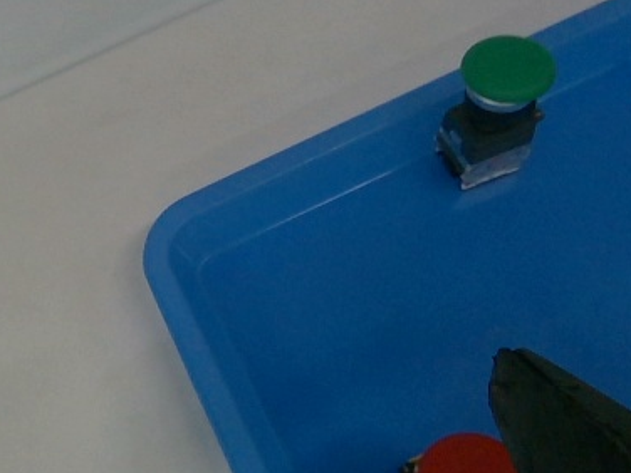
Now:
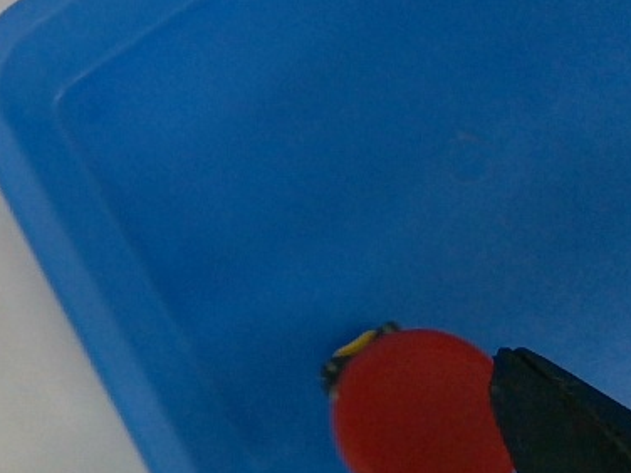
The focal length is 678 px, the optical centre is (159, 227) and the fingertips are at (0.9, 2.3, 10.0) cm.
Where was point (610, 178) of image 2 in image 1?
[605, 372]
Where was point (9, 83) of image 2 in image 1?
[177, 245]
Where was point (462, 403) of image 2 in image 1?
out of view
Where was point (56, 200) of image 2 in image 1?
[204, 330]
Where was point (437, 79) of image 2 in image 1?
[479, 287]
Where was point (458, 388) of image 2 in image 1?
[503, 471]
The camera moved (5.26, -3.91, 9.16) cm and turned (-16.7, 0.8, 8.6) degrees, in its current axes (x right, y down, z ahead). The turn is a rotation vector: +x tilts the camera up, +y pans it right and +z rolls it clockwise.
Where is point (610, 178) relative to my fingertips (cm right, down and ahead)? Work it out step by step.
Same point in image 1: (605, 372)
Lens distortion: small
Corrected for the turn = (605, 372) rotated by (16.7, -0.8, -8.6) degrees = (591, 106)
Disparity in y = 106 - 178 = -72 px
Pixels from centre = 106 - 227 = -121 px
Depth = (focal length · move down - pixels from centre · move ahead) / disparity = (678 · (-3.91) - (-121) · 9.16) / (-72) = (-2650.98 - (-1108.36)) / (-72) = -1542.62 / (-72) = 21.4 cm
Right of the camera ≈ 14.4 cm
Down from the camera ≈ -1.6 cm
From the fingertips = (right, down, depth) - fingertips = (14.4, -1.6, 21.4) - (0.9, 2.3, 10.0) = (13.5, -3.9, 11.4) cm
Between the fingers? no
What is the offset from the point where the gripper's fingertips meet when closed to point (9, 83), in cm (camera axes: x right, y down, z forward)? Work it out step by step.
Same point in image 1: (177, 245)
Lens distortion: small
Corrected for the turn = (177, 245) rotated by (16.7, -0.8, -8.6) degrees = (155, 42)
Disparity in x = 155 - 9 = 146 px
Pixels from centre = 155 - 159 = -4 px
Depth = (focal length · move right - pixels from centre · move ahead) / disparity = (678 · 5.26 - (-4) · 9.16) / 146 = (3566.28 - (-36.64)) / 146 = 3602.92 / 146 = 24.7 cm
Right of the camera = (x - centre x) · depth / focal length = (9 - 159) · 24.7 / 678 = -5.5 cm
Down from the camera = (y - centre y) · depth / focal length = (83 - 227) · 24.7 / 678 = -5.2 cm
From the fingertips = (right, down, depth) - fingertips = (-5.5, -5.2, 24.7) - (0.9, 2.3, 10.0) = (-6.4, -7.5, 14.7) cm
Between the fingers? no
